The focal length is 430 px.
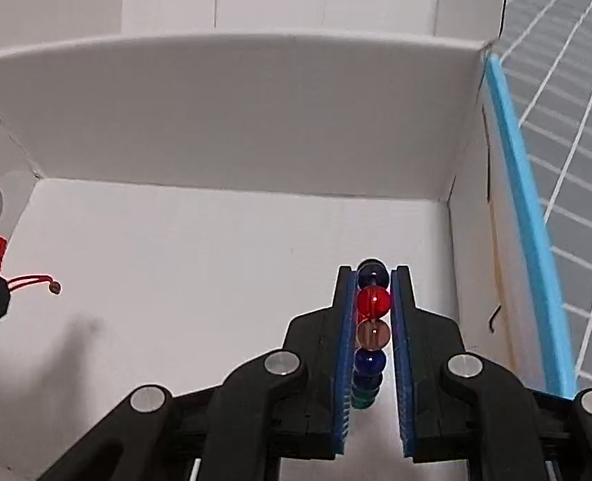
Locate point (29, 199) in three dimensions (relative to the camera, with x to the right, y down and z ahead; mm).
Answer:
(-222, -23, 304)

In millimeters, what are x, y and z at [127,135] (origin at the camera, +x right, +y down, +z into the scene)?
(-111, -63, 258)

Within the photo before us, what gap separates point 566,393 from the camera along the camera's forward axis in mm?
94

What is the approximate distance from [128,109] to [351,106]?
0.443 feet

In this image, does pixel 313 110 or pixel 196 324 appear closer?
pixel 313 110

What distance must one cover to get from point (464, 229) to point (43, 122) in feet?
0.929

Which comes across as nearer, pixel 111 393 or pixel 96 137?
pixel 111 393

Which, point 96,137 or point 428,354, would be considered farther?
point 96,137

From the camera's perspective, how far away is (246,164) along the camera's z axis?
0.869 ft

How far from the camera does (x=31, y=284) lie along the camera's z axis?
0.264m

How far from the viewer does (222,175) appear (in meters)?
0.277

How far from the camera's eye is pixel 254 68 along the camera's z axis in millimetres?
202

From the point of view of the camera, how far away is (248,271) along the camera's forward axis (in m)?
0.256

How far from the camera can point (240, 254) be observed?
0.863 feet

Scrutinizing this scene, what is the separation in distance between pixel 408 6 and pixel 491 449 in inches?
15.99

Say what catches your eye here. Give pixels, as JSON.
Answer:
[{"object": "multicoloured bead bracelet", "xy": [372, 335]}]

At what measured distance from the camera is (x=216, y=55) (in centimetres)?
19.9

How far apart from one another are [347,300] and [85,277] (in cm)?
22.3
